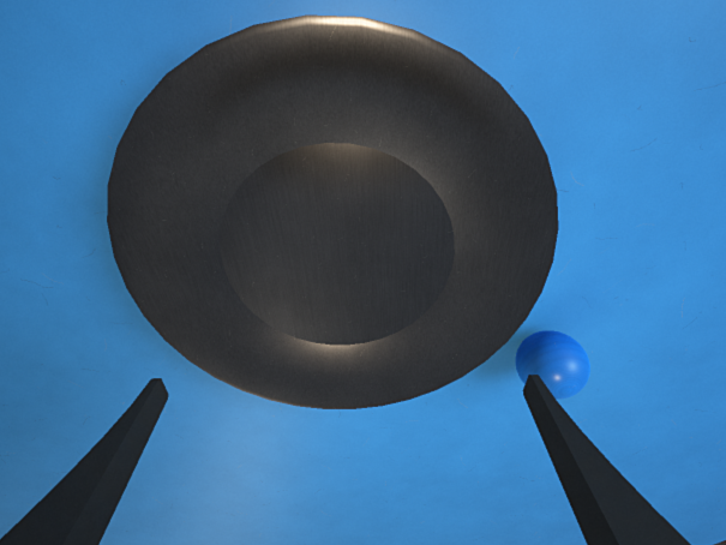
(1) Distance between the ball at <553, 363> and pixel <545, 339> please
I need it in mm.
Solution: 15 mm
(2) How far off is pixel <156, 282> from whoever took this picture? I need it in mm.
Solution: 190 mm
(3) How far is the ball at <553, 363> from me, looking through this camera? I need it in mm.
Solution: 204 mm
(4) Taking depth into account, what's the distance between the plate at <333, 211> and pixel <447, 161>? I need it in mm.
Solution: 58 mm
(5) depth from camera for the plate at <333, 211>
I need it in mm.
Solution: 181 mm
(6) Is the distance from the camera to pixel <631, 5> smaller than the distance from the camera to pixel <174, 405>?
Solution: yes
(7) Estimate the distance between the camera and pixel <126, 40>. I need it in mm.
Solution: 144 mm
(8) So how far away from us is pixel <609, 88> in this picture? I need it in mm.
Solution: 157 mm
